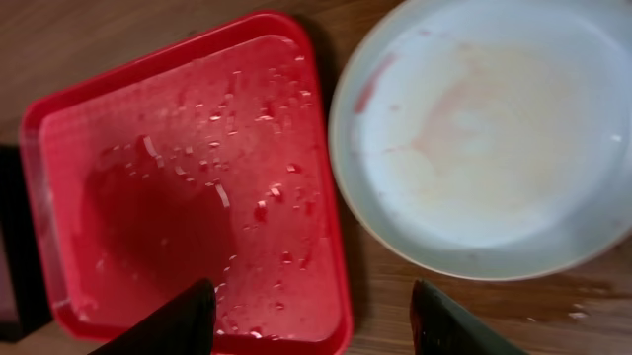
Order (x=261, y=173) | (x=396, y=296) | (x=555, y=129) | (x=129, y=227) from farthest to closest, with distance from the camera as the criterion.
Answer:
1. (x=129, y=227)
2. (x=261, y=173)
3. (x=396, y=296)
4. (x=555, y=129)

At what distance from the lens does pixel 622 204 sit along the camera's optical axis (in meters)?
0.186

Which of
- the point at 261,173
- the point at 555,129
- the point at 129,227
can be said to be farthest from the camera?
the point at 129,227

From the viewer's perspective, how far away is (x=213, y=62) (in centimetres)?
29.4

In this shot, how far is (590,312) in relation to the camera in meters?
0.199

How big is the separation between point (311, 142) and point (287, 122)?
2.7 centimetres

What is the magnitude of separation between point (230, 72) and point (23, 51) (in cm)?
33.2

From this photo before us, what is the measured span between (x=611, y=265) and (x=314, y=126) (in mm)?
214

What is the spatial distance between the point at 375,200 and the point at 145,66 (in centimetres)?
26.1

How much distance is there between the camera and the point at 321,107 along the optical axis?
248 mm

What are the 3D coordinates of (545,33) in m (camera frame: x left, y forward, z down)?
(-0.142, 0.193, -0.087)

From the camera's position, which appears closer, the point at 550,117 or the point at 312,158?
the point at 550,117

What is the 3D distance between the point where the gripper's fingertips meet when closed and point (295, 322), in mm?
211

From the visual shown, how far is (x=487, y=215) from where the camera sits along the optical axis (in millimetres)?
216

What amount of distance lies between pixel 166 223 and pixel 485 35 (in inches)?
12.82

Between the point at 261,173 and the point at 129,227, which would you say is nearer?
the point at 261,173

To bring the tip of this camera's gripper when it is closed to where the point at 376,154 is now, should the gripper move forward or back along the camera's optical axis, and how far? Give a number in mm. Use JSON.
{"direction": "forward", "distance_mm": 144}

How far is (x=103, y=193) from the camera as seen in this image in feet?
1.209

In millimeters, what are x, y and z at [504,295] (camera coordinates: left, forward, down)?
(-130, 217, 81)

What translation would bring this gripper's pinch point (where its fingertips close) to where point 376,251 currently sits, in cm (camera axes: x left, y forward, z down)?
(-5.0, 15.4, 2.4)

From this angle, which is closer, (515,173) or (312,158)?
(515,173)

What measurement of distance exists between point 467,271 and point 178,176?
10.67 inches

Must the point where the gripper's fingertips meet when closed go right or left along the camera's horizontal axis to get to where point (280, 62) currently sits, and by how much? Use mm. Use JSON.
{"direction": "left", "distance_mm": 27}

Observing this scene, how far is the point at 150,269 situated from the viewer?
0.348 m

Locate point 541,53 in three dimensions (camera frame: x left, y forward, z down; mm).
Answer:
(-141, 196, -76)

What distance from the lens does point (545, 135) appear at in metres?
0.199

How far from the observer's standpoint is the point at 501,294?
217 millimetres
